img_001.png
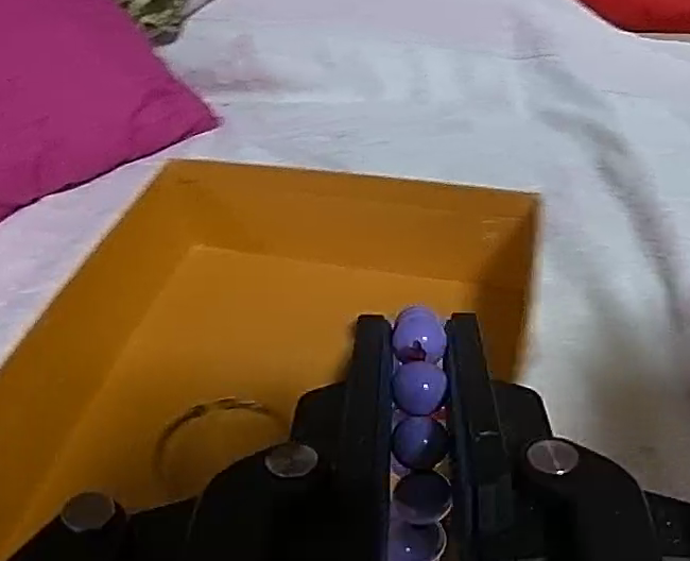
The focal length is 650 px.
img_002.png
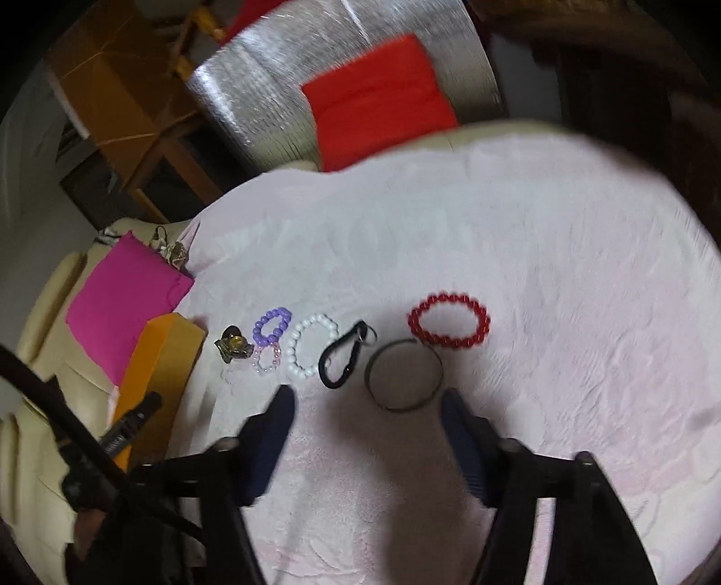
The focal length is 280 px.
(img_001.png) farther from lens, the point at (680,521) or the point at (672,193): The point at (672,193).
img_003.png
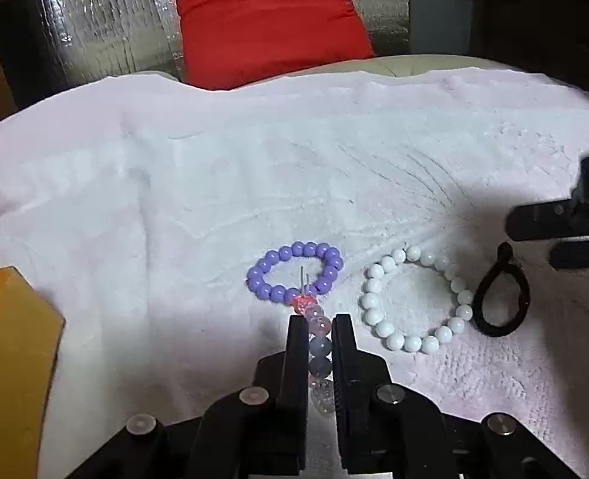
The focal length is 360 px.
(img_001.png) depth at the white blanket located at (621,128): 0.46 m.
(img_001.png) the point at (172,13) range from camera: 0.58 m.
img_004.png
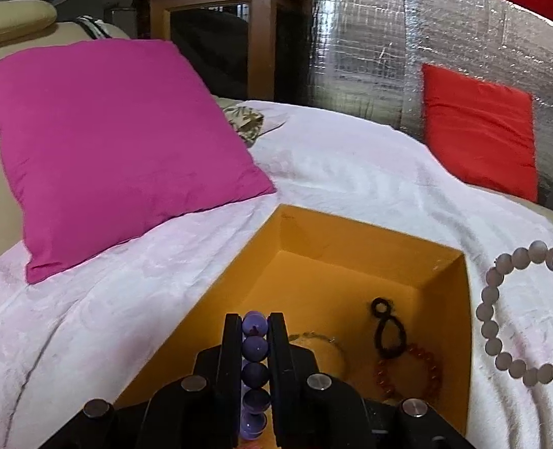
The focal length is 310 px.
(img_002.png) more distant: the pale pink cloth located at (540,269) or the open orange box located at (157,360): The open orange box.
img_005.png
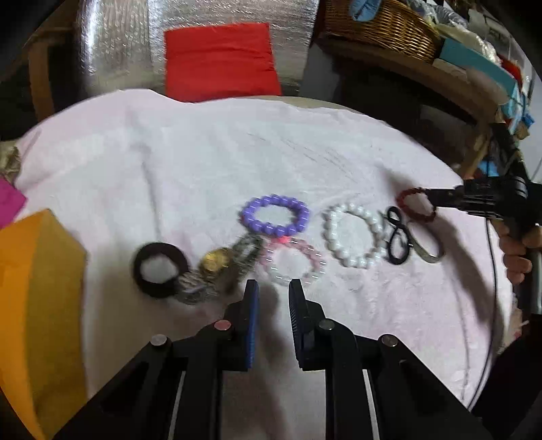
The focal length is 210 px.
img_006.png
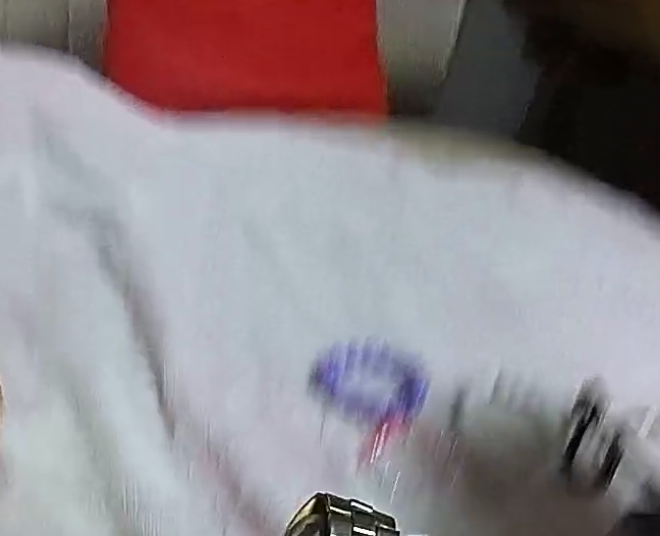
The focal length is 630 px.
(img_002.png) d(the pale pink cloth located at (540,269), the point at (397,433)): 0.18 m.
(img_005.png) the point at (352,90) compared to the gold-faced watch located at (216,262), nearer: The gold-faced watch located at (216,262).
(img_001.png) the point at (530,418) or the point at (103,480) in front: The point at (530,418).
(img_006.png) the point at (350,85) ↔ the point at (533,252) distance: 0.46 m.
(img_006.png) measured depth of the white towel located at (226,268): 0.40 m.
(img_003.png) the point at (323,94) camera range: 0.45 m.
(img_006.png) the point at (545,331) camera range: 0.41 m.
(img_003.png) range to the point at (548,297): 0.18 m.
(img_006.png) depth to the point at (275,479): 0.25 m.
